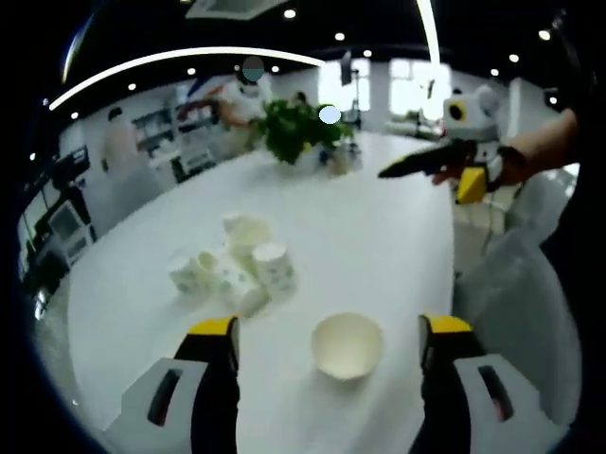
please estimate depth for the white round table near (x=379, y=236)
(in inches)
17.0 inches
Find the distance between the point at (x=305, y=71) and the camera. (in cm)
448.4 centimetres
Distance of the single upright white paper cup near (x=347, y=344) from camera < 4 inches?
No
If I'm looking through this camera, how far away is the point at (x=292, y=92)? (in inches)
196.1 inches
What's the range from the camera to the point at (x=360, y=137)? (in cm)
152.6 centimetres
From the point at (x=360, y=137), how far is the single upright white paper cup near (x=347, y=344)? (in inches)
64.8 inches
